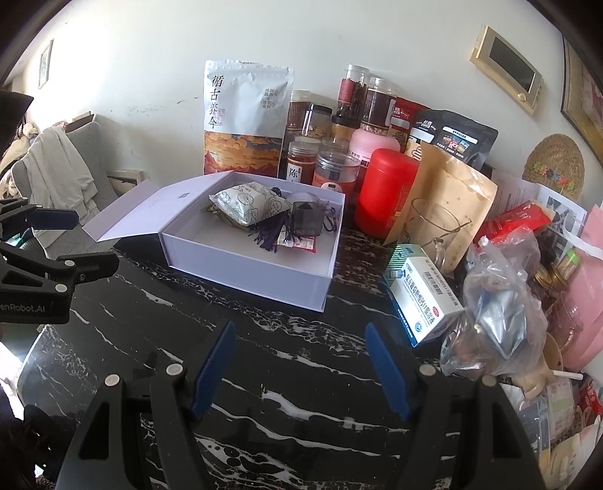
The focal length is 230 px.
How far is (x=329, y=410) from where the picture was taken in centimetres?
19.3

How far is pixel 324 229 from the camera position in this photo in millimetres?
403

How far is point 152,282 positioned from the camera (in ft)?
0.90

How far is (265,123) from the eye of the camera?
0.37 metres

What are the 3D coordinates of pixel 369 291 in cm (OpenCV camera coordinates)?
(10.0, 4.5, 31.9)

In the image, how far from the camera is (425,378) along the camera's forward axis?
0.218 feet

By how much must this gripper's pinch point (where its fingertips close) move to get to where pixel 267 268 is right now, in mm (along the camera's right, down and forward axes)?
(-36, -28, 123)

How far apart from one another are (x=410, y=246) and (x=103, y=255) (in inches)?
13.14

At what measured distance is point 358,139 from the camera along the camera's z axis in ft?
1.34

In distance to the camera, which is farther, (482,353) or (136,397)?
(482,353)

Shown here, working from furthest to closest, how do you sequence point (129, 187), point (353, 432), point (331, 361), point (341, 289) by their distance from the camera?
point (129, 187)
point (341, 289)
point (331, 361)
point (353, 432)

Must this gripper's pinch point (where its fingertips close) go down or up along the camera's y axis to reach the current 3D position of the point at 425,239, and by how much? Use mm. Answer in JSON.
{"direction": "up", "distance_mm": 66}

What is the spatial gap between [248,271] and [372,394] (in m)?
0.20

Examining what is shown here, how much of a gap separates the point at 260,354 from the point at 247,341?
0.069ft

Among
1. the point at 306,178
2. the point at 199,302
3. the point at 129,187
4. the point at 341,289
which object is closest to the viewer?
the point at 199,302

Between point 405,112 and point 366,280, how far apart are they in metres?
0.42

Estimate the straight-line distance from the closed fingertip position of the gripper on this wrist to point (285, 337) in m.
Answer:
0.13

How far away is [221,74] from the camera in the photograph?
324 millimetres

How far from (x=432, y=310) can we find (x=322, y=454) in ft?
0.62

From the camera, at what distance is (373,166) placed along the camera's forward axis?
358mm

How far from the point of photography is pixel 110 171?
0.77 metres

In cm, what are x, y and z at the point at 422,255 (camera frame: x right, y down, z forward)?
(16.4, -0.7, 27.9)

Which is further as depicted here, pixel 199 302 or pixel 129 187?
pixel 129 187

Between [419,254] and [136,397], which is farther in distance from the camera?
[419,254]

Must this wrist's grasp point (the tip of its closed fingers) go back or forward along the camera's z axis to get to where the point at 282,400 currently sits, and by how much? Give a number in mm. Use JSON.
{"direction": "forward", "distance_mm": 67}

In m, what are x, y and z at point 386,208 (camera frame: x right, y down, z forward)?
(0.151, -0.090, 0.373)

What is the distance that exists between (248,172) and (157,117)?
0.55 meters
